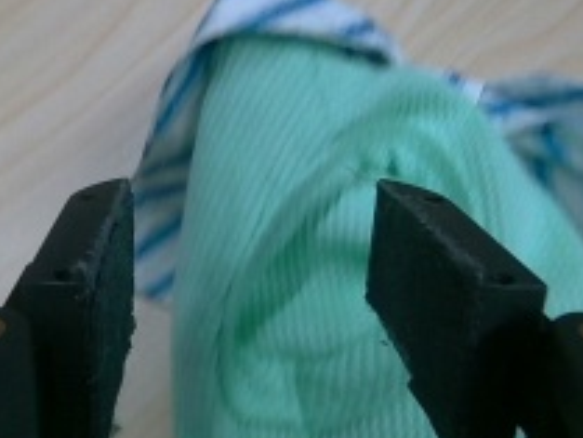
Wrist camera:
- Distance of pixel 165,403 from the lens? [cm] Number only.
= 16.4
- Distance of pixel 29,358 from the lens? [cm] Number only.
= 6.1
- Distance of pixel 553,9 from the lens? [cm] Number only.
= 24.0
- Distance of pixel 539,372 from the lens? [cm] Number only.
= 7.4
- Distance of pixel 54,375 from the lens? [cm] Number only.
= 6.8
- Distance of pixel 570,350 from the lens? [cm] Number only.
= 6.9
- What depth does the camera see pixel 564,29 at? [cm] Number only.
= 23.7
